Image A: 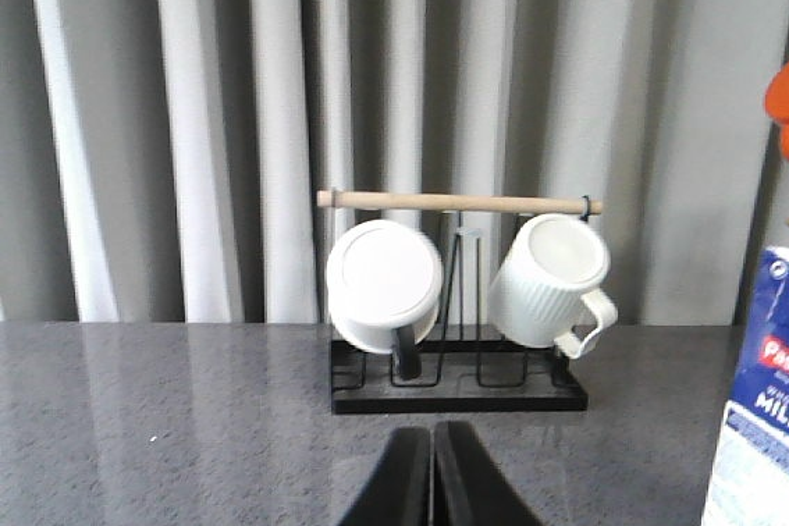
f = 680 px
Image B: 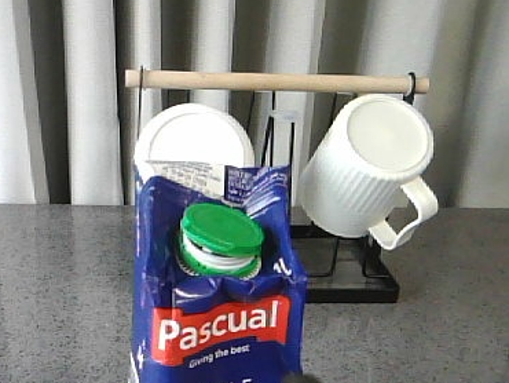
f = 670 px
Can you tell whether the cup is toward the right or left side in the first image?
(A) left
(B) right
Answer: (B) right
